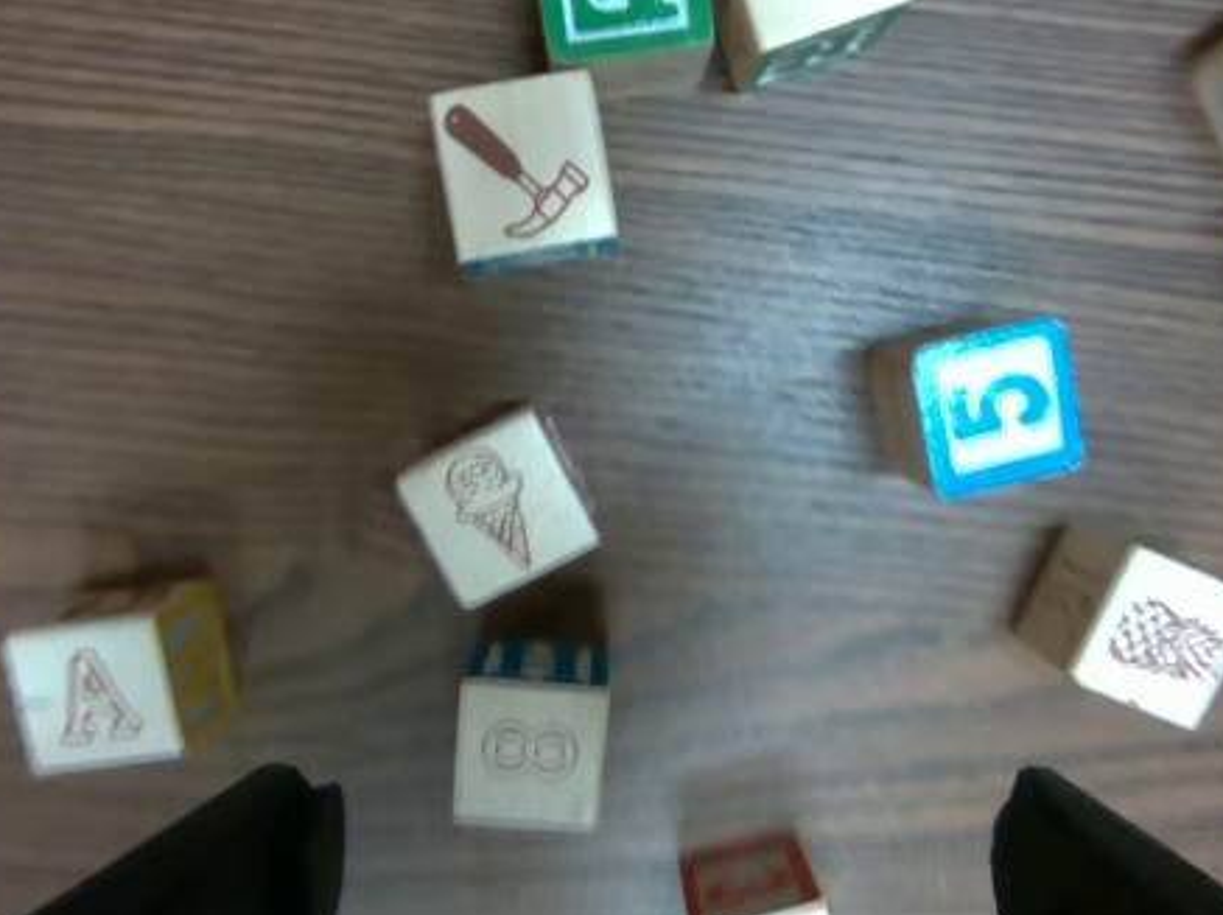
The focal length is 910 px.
[request] Where would you grab the blue-edged cube located at 978,401, its right or left side, to pull it in toward the middle of the image?
[reply] Left
[request] If the items were listed from top to bottom as they appear in the image, would the blue-edged cube located at 978,401 come before the white cube located at 1140,622?
[reply] Yes
[request] With x increasing toward the image's left edge, which of the hammer-picture cube located at 516,130 or the blue-edged cube located at 978,401 has the smaller x?
[reply] The blue-edged cube
[request] Is the hammer-picture cube located at 516,130's pixel column index in the image lower than the white cube located at 1140,622's?
[reply] Yes
